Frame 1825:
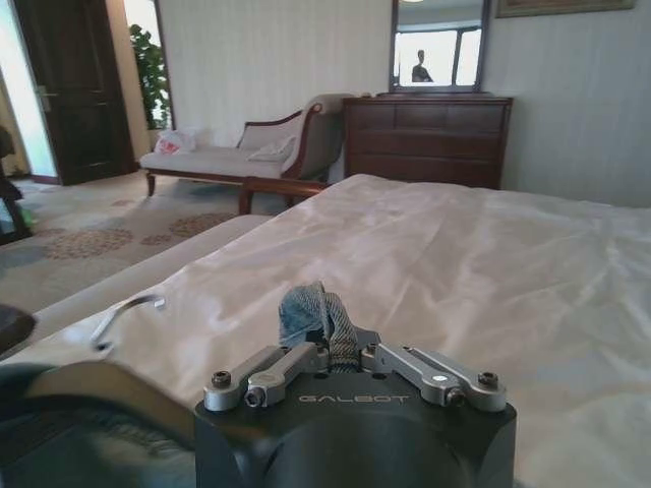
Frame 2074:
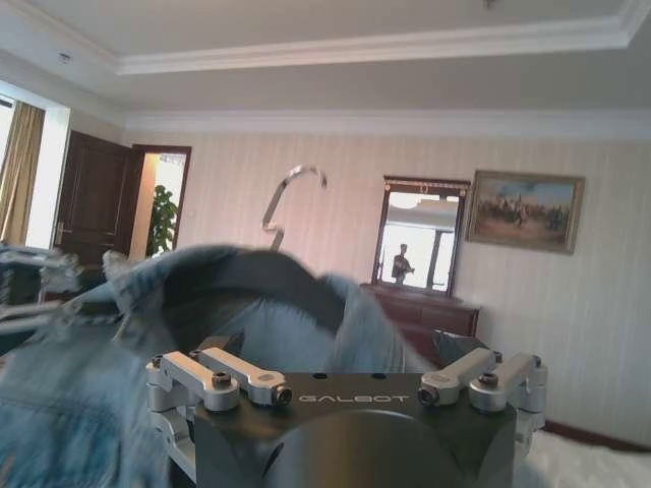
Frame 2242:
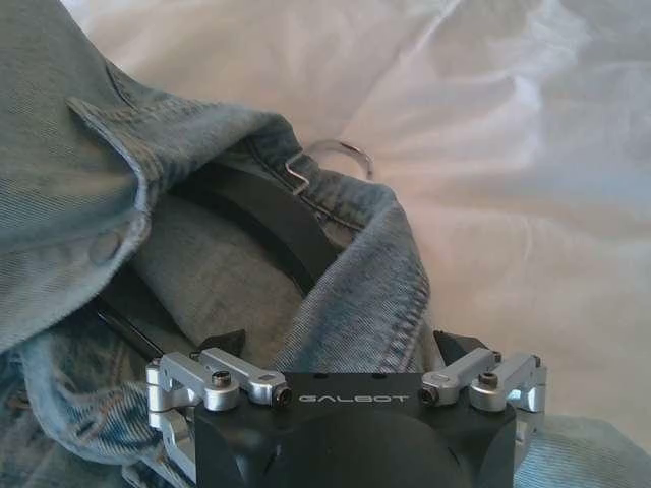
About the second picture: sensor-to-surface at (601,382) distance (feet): 9.6
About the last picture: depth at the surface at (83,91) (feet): 0.7
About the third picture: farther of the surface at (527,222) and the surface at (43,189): surface at (527,222)
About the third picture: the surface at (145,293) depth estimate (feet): 0.7
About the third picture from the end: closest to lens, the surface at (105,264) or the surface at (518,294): surface at (518,294)
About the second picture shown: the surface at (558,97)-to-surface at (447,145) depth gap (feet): 1.8
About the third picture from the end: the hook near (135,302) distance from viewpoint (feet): 2.2
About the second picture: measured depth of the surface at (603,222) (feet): 9.8
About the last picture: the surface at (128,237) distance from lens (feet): 0.7
